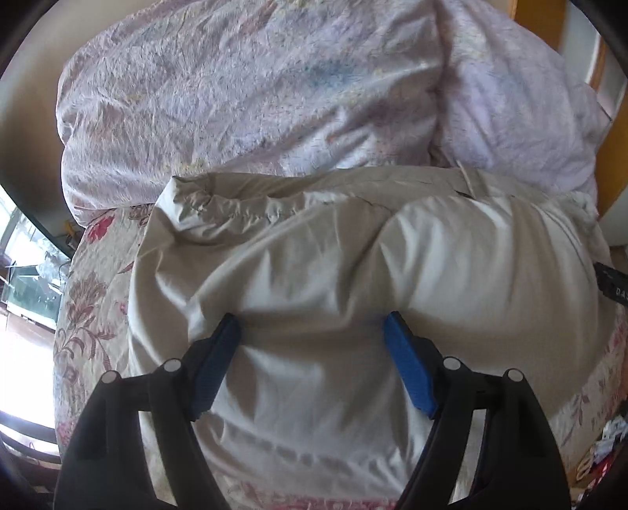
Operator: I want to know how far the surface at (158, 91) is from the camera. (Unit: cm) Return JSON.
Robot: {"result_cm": 20.5}
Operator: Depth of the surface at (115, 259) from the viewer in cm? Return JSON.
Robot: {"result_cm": 25.2}
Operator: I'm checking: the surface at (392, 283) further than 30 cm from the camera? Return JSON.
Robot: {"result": false}
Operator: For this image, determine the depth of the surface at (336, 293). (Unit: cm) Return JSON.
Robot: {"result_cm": 11.3}
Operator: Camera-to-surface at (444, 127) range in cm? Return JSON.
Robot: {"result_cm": 25.6}
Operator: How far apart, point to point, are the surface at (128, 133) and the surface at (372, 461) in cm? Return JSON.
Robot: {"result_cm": 40.5}
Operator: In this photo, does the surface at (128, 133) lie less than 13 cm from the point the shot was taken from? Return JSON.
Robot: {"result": false}
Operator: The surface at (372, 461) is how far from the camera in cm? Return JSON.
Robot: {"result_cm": 8.7}
